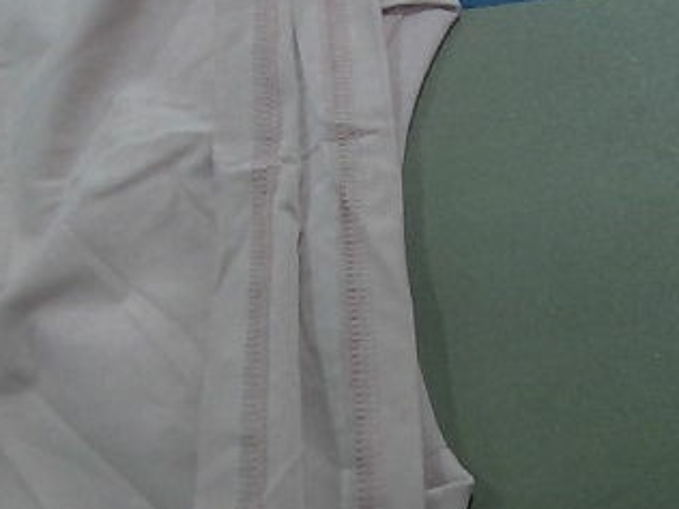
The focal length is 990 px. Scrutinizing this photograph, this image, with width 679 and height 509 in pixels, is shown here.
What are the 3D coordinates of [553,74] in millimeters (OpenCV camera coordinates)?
(65, -55, 300)

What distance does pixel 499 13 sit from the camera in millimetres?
314

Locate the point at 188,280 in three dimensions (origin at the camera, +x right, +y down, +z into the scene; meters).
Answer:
(-0.044, 0.008, 0.304)

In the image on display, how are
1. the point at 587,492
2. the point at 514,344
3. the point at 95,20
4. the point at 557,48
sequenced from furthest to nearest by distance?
the point at 95,20 → the point at 557,48 → the point at 514,344 → the point at 587,492

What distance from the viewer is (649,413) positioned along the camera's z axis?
0.834 ft

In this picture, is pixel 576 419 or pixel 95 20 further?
pixel 95 20

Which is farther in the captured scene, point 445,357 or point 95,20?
point 95,20

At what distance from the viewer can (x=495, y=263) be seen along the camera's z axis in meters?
0.28

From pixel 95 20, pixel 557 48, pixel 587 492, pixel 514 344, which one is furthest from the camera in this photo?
pixel 95 20

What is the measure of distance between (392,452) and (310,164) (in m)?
0.09

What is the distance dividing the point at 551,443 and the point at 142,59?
0.603 feet

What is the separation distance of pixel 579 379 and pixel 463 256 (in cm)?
5.0

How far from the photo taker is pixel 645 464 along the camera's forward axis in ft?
0.82

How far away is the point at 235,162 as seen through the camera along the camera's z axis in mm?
313

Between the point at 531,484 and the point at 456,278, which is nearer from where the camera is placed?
the point at 531,484

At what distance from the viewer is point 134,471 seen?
0.931 ft

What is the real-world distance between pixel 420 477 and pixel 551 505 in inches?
1.40

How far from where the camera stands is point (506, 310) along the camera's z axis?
0.904 ft

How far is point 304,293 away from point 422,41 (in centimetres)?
9.0

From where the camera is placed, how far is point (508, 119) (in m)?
0.30

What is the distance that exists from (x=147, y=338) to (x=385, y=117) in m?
0.10

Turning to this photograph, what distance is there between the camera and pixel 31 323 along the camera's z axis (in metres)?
0.31

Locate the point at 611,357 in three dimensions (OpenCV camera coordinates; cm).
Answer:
(7.4, 2.8, 26.2)
